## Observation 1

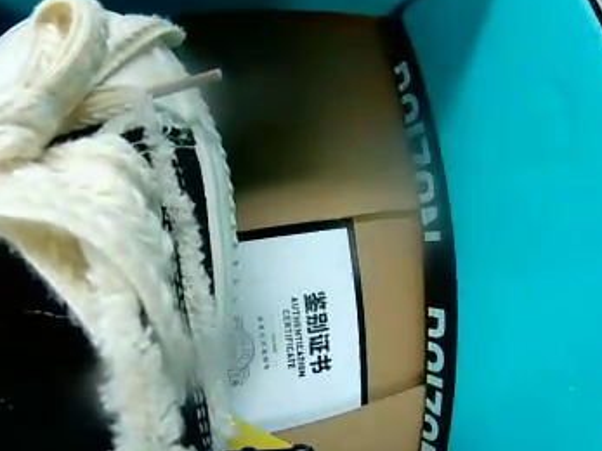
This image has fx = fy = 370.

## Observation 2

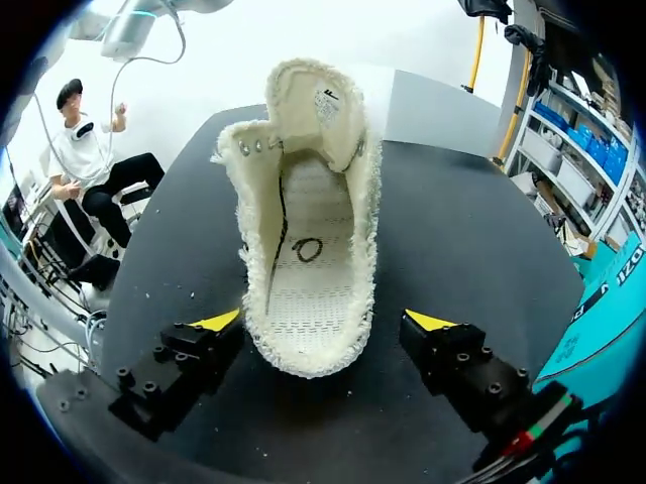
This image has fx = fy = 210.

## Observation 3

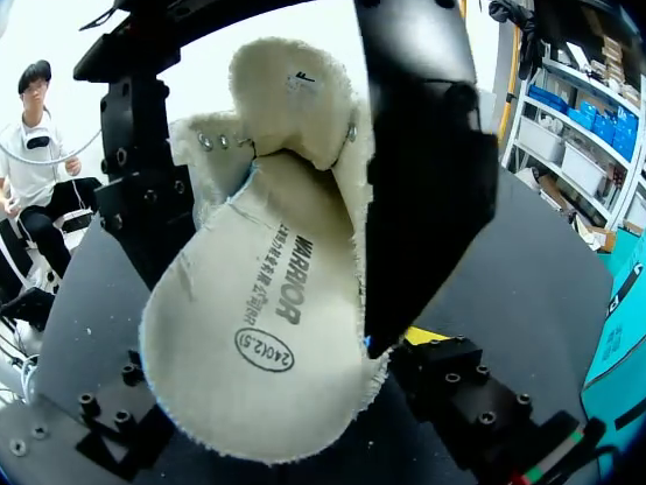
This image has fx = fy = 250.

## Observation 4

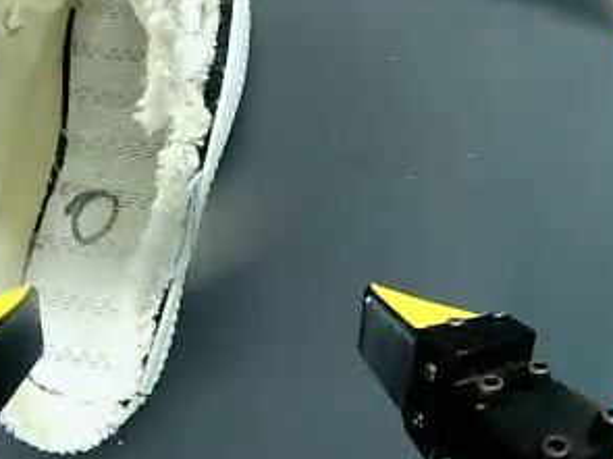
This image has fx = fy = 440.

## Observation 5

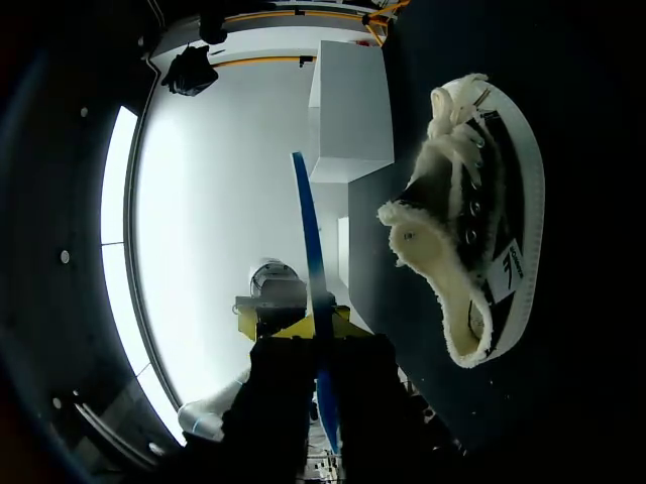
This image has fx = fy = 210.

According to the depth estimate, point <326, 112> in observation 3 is 0.130 m from the camera.
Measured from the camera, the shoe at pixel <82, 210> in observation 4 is 0.172 m away.
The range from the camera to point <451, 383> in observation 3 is 0.063 m.
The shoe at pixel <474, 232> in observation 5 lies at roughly 0.099 m from the camera.
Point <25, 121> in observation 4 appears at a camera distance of 0.139 m.
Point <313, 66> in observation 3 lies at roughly 0.118 m from the camera.
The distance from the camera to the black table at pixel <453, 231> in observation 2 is 0.201 m.
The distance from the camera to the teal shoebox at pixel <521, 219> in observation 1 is 0.159 m.
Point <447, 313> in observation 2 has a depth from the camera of 0.141 m.
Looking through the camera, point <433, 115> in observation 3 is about 0.039 m away.
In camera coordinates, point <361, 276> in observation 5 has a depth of 0.595 m.
